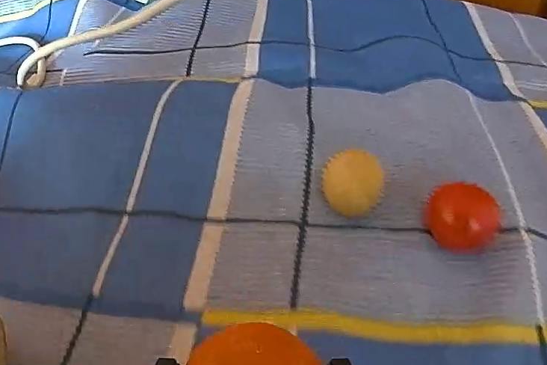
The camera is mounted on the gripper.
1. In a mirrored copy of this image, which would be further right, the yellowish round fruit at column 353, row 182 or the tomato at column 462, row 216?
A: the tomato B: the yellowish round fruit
B
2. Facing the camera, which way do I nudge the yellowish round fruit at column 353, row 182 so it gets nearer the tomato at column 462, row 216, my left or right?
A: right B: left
B
